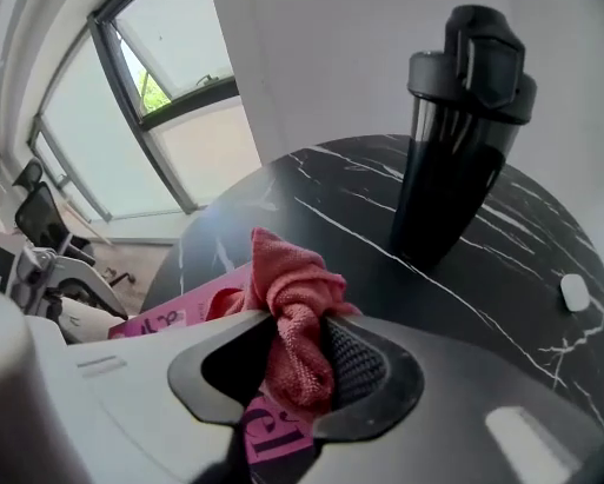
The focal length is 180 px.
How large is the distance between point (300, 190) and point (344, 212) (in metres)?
0.095

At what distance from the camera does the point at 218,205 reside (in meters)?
0.320

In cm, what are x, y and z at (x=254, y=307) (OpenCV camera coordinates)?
(-2.7, 3.9, 10.1)

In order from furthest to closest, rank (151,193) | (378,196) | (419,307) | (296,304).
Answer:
(151,193), (378,196), (419,307), (296,304)

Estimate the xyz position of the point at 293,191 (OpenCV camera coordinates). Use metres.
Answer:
(-0.014, -0.090, 0.305)

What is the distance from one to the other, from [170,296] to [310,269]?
21.3cm

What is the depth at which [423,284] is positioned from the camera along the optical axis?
17.0 cm

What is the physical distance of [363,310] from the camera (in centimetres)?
16.6

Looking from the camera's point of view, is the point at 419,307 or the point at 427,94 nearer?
the point at 427,94

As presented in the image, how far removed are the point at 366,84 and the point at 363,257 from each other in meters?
0.623

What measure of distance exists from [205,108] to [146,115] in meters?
0.482

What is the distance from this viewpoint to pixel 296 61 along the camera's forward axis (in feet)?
1.353

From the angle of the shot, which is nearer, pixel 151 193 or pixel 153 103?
pixel 153 103

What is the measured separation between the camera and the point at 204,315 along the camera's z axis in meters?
0.152

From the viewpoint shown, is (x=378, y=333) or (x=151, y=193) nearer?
(x=378, y=333)

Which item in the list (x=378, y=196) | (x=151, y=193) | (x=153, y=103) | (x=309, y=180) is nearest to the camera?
(x=378, y=196)

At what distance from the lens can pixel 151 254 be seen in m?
1.459

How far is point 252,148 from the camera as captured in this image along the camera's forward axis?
1.001 m

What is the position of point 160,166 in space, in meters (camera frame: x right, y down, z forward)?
(-1.085, -0.556, 1.062)

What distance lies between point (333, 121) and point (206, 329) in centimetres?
71.6

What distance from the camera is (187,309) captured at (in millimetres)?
158

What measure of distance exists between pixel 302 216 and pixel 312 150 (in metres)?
0.240

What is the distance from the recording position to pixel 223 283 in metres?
0.172
